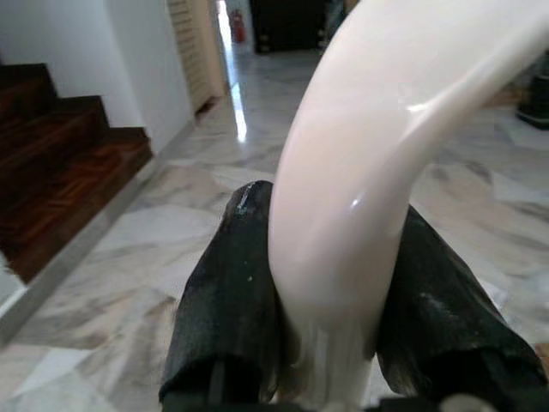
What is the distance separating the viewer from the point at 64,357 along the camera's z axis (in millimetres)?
921

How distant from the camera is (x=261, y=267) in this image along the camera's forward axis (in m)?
0.06

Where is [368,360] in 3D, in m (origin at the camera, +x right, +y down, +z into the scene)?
(0.019, 0.032, 0.068)

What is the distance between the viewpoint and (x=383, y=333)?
0.211ft

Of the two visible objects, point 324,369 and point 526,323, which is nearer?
point 324,369

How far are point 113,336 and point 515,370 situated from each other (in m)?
1.08

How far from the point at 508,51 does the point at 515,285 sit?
1.13m

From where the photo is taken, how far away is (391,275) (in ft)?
0.20

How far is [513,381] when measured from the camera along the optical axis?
0.216 ft

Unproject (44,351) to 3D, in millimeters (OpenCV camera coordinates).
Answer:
(-628, 417, 941)

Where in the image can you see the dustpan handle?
(377, 154)

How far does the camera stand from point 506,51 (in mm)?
61

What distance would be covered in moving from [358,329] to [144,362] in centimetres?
98.3

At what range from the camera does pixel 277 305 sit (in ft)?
0.20

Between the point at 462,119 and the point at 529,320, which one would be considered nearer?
the point at 462,119

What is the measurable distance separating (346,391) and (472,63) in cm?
6.6

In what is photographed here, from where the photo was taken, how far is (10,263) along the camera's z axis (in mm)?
987
